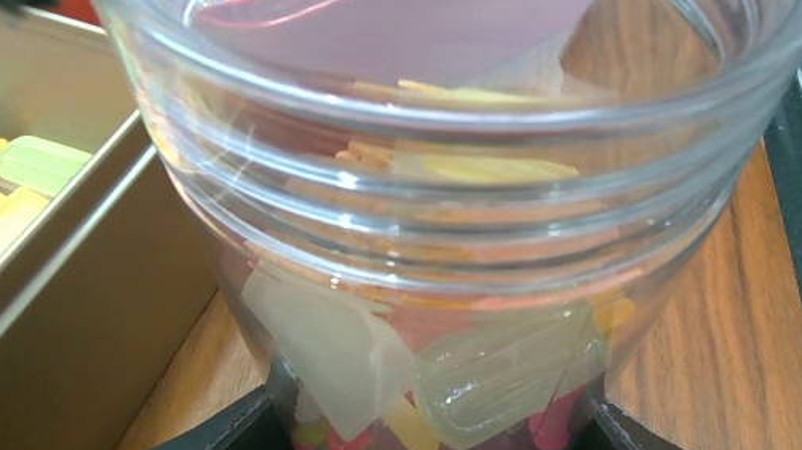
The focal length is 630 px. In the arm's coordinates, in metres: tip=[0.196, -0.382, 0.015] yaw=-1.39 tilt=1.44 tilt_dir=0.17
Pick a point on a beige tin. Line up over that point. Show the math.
Beige tin: at (59, 385)
Going straight down, the gripper lands at: (433, 412)
Offset right in the image: about -0.073 m
Offset up in the image: about -0.010 m (as if seen from straight overhead; perspective puts the point's pixel above the landing spot)
Image right, in the arm's axes = (cos(yaw), sin(yaw)) = (cos(-1.39), sin(-1.39)) = (0.180, -0.984)
Image up, in the arm's axes = (-sin(yaw), cos(yaw)) = (0.984, 0.180)
Move = offset right * image right + offset up * image up = -0.073 * (0.180, -0.984) + (-0.010) * (0.984, 0.180) = (-0.023, 0.070) m
Goal = tip + move = (0.196, -0.382) + (-0.023, 0.070) = (0.173, -0.312) m
Distance to move = sqrt((-0.023)^2 + 0.070^2) = 0.074 m
Lined up before the move (within 0.02 m)? 0.074 >= 0.02, so no
